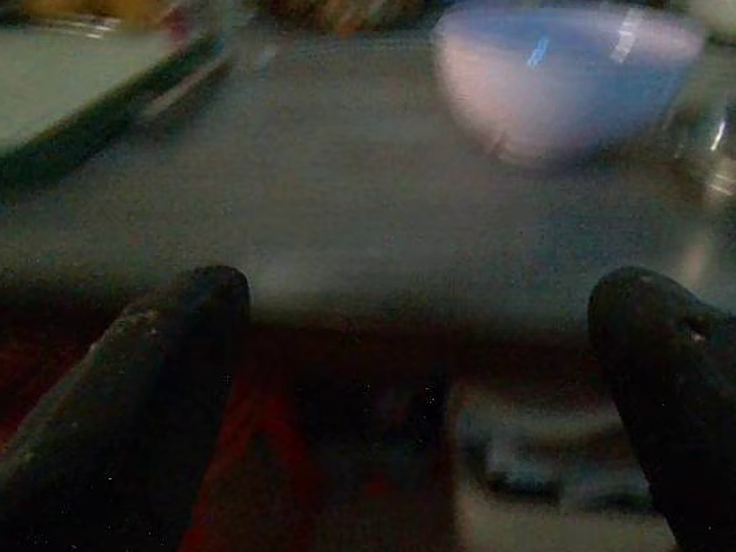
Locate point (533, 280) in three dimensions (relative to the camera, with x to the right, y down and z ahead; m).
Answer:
(0.063, 0.002, 0.203)

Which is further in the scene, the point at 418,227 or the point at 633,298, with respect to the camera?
the point at 418,227

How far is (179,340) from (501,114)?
0.727ft

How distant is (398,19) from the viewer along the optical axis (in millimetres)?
499

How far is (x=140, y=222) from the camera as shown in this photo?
235mm

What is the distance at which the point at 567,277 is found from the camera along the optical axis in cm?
20.4

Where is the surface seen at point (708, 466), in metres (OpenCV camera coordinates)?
(0.041, 0.023, 0.064)

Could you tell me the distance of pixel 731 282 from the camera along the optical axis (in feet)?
0.667

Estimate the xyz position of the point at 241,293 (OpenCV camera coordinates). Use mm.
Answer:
(-23, 3, 99)

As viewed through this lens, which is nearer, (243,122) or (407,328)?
(407,328)

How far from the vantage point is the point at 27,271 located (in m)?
0.212

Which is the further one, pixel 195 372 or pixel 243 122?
pixel 243 122

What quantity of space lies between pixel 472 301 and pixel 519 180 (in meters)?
0.092

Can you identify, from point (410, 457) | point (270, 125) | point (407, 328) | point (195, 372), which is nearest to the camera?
point (195, 372)

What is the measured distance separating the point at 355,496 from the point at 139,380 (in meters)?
0.967

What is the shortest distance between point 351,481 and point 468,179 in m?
0.797

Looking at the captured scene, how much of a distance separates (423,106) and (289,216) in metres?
0.140

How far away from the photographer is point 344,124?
31.2cm

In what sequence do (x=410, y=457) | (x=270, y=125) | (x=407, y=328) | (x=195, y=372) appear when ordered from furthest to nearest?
1. (x=410, y=457)
2. (x=270, y=125)
3. (x=407, y=328)
4. (x=195, y=372)

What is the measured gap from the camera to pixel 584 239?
0.732 ft

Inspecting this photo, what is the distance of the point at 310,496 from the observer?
0.895 m

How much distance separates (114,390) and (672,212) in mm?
245

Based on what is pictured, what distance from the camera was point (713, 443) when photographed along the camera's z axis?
0.207ft
